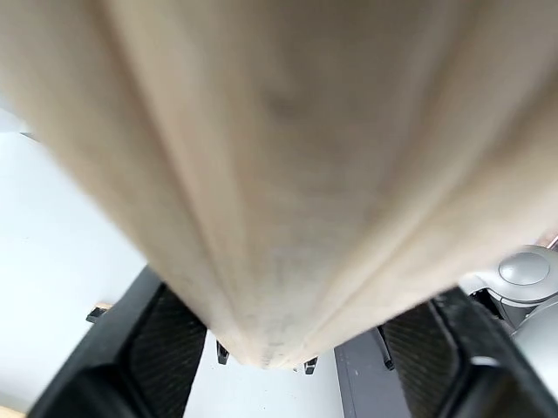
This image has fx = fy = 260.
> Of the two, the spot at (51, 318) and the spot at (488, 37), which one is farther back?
The spot at (51, 318).
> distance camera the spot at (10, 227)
14.5 inches.
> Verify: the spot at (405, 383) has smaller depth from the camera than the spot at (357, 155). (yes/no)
No.
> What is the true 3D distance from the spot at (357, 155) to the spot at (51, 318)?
15.5 inches.
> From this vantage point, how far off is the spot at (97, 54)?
2.0 inches.
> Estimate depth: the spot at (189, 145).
1.8 inches.
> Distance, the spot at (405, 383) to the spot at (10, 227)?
20.5 inches.
